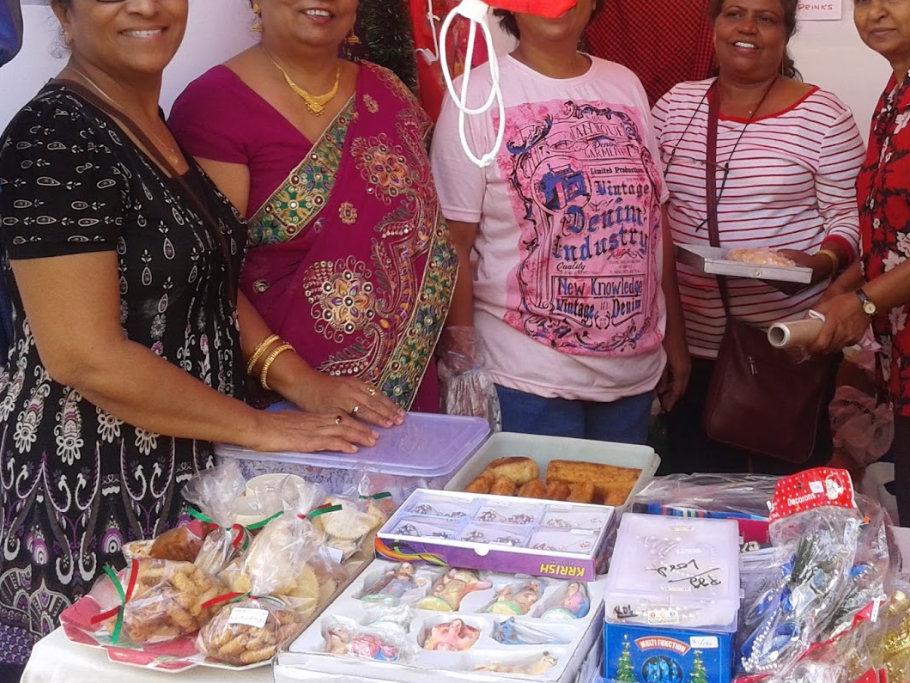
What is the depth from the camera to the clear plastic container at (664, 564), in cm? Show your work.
Opposite edges: (607, 575), (739, 575)
Physical size across the line of sight: about 15.6 cm
Size in the image = 739 - 607 = 132 px
Focal length: about 1080 px
Distance from the camera = focal length * physical size / size in the image = 1080 * 15.6 / 132 = 127.6 cm
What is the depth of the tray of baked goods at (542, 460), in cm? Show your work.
Opposite edges: (467, 461), (653, 478)
Physical size across the line of sight: about 30.7 cm
Size in the image = sqrt((653 - 467)^2 + (478 - 461)^2) = 187 px
Distance from the camera = focal length * physical size / size in the image = 1080 * 30.7 / 187 = 177.3 cm
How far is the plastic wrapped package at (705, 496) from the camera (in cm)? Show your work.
Opposite edges: (636, 493), (772, 498)
Physical size across the line of sight: about 20.0 cm
Size in the image = sqrt((772 - 636)^2 + (498 - 493)^2) = 136 px
Distance from the camera = focal length * physical size / size in the image = 1080 * 20.0 / 136 = 158.8 cm
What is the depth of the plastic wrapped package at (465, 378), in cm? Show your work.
Opposite edges: (448, 326), (496, 431)
Physical size across the line of sight: about 25.1 cm
Size in the image = sqrt((496 - 448)^2 + (431 - 326)^2) = 115 px
Distance from the camera = focal length * physical size / size in the image = 1080 * 25.1 / 115 = 235.7 cm
